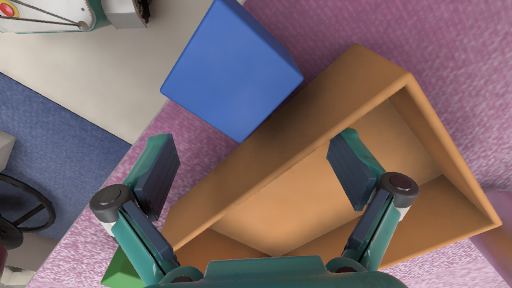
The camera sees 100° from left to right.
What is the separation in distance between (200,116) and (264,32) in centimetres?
5.4

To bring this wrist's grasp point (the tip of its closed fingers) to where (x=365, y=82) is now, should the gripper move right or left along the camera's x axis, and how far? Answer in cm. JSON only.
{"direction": "right", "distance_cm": 5.6}

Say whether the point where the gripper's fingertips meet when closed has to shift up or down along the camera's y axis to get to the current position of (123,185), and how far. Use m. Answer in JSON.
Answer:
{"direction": "down", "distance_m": 0.017}

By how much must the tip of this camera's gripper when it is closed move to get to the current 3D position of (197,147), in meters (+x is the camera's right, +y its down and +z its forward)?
(-0.049, 0.002, 0.048)

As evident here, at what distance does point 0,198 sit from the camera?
4.617ft

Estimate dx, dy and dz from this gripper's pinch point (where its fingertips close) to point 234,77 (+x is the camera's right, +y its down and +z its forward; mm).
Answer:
(-9, -31, -38)

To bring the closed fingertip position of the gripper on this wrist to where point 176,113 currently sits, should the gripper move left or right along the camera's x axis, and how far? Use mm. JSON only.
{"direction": "left", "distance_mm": 60}

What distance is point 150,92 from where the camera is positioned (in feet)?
3.31

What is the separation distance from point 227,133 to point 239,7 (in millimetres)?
63

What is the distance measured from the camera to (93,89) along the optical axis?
3.259ft

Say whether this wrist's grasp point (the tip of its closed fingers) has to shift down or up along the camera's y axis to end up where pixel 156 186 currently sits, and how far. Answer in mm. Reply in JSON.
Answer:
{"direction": "down", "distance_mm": 20}

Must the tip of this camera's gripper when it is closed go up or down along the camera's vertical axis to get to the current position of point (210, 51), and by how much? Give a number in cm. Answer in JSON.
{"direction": "up", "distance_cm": 4.0}

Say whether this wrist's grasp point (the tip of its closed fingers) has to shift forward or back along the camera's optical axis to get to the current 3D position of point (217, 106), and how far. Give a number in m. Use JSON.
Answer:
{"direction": "back", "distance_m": 0.029}

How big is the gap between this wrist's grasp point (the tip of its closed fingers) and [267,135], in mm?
22

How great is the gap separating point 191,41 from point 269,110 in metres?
0.05

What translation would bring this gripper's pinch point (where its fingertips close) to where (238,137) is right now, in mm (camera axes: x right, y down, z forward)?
(-8, -5, -18)

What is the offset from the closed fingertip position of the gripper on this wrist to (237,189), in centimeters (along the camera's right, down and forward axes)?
(-1.1, 3.0, 0.7)

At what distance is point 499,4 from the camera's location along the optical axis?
127 mm

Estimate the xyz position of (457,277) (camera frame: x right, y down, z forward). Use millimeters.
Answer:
(347, 230, 369)

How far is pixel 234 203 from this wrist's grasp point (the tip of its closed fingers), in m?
0.04
